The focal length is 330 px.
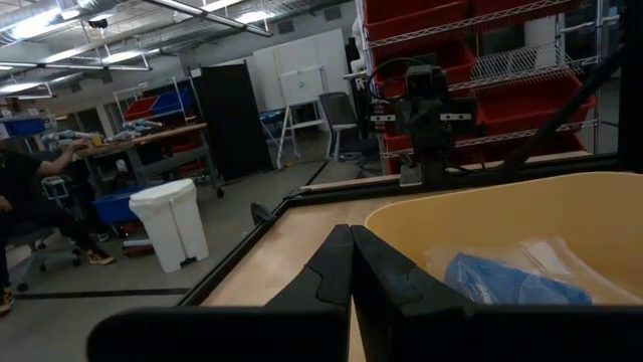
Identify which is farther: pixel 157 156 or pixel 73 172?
pixel 157 156

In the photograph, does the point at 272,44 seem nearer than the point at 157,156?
No

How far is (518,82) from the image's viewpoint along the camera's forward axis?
1.88 m

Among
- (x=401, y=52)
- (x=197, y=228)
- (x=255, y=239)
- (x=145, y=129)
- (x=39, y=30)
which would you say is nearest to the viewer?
(x=255, y=239)

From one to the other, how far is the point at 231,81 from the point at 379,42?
3.23 m

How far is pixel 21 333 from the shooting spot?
6.512 feet

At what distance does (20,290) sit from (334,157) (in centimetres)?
289.9

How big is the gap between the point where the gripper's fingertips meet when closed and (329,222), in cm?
57.5

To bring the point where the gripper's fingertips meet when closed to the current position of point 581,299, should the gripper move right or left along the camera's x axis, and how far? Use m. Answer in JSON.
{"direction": "right", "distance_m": 0.184}

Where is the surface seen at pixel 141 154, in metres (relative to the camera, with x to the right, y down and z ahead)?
(-2.035, -0.330, 3.610)

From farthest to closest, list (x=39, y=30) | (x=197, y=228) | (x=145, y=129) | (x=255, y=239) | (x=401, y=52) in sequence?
(x=39, y=30), (x=145, y=129), (x=197, y=228), (x=401, y=52), (x=255, y=239)

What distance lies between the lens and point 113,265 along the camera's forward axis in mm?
2731

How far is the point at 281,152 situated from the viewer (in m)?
5.13

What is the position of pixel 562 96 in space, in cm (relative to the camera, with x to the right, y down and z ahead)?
(136.5, -50.2, 184.2)

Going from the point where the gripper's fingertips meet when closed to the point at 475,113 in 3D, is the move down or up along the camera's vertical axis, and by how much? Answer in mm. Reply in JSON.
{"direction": "up", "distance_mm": 134}

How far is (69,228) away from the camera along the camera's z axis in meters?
2.92

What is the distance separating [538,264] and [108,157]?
395.4 cm

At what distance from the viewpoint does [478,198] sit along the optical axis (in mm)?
363

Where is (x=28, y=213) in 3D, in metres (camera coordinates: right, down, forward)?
(-2.498, 0.252, 2.727)

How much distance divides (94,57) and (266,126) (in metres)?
3.03

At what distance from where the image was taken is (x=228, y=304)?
1.527ft

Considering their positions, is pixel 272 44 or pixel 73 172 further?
pixel 272 44

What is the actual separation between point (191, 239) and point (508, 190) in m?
2.46

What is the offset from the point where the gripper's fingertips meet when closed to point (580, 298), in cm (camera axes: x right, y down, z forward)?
(18.4, 6.7, 13.3)

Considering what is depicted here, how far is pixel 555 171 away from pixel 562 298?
516 mm

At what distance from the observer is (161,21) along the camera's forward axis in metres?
4.79

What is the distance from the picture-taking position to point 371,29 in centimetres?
181.0
